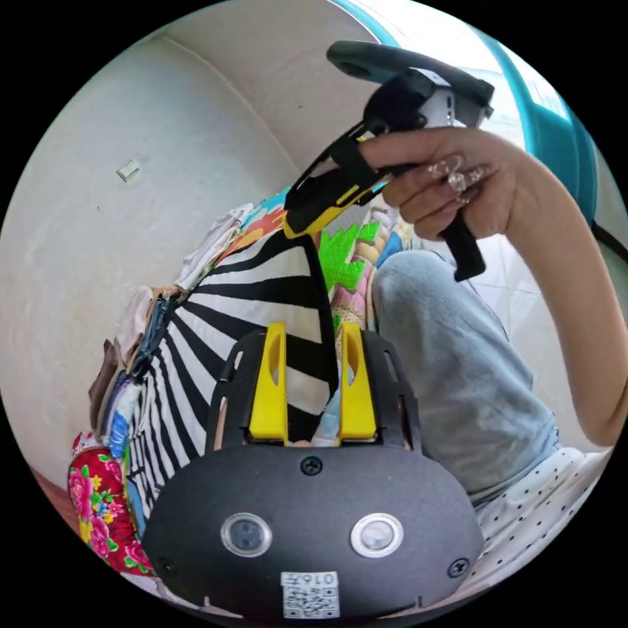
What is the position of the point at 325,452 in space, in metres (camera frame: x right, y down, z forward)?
(0.003, 0.041, 0.049)

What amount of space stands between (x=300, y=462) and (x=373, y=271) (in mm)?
302

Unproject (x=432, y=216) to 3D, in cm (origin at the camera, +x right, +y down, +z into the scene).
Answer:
(8.5, -7.5, 10.6)

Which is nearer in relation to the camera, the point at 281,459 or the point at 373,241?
the point at 281,459

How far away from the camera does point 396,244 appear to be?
335 mm

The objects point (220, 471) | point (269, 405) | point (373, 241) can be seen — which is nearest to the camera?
point (220, 471)

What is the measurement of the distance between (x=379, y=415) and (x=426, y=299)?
0.746 feet

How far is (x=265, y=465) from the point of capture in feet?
0.146

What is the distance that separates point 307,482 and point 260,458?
1.7 cm

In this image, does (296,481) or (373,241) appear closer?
(296,481)

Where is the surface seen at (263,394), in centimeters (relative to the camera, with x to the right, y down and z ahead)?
(-2.2, 3.2, 7.3)

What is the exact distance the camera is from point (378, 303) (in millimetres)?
278

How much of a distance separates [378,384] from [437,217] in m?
0.121

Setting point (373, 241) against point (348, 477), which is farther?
point (373, 241)

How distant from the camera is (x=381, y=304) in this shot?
27.3cm

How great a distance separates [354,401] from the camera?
0.070 m

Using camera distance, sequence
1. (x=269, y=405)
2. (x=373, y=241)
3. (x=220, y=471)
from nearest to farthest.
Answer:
(x=220, y=471) < (x=269, y=405) < (x=373, y=241)

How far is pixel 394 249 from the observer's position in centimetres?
33.3

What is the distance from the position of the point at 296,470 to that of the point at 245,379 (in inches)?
1.87

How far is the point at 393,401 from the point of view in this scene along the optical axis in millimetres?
69

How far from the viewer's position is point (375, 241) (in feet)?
0.997

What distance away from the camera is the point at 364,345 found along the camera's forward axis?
3.81 inches
